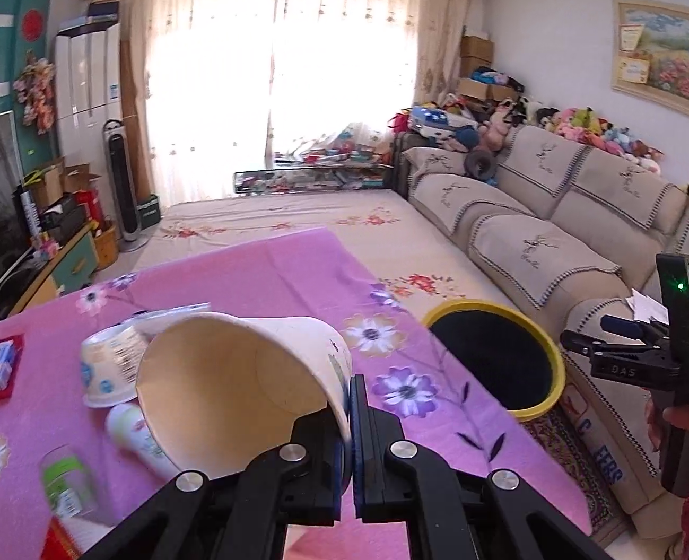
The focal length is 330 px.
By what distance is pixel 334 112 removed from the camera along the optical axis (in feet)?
8.423

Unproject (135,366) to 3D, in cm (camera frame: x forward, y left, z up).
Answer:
(23.6, 18.3, -7.1)

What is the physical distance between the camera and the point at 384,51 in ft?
7.537

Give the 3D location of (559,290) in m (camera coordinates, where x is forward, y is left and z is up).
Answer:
(1.036, -0.806, -0.023)

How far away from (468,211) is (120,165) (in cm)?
223.8

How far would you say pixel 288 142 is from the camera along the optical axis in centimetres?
263.6

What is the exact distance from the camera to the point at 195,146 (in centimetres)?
237.5

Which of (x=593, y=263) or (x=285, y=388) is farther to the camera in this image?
(x=593, y=263)

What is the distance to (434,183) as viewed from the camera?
1959 mm

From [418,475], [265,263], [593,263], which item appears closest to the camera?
[418,475]

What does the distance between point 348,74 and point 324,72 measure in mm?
197

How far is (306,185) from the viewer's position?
2.470 m

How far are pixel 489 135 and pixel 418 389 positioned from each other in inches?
95.99

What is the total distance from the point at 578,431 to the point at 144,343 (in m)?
1.339

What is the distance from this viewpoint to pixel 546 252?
1164mm

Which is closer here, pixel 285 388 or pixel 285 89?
pixel 285 388

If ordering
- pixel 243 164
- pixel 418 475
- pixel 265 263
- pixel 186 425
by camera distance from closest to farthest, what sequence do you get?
pixel 418 475 → pixel 186 425 → pixel 265 263 → pixel 243 164

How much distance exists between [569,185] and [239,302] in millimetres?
1918

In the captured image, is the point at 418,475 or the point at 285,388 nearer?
the point at 418,475

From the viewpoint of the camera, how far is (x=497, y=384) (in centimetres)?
51.7

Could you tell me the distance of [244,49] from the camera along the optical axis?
2068 millimetres

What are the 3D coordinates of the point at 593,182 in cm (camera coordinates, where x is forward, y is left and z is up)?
(135.4, -136.6, 57.3)

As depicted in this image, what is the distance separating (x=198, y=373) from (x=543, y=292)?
127.9cm
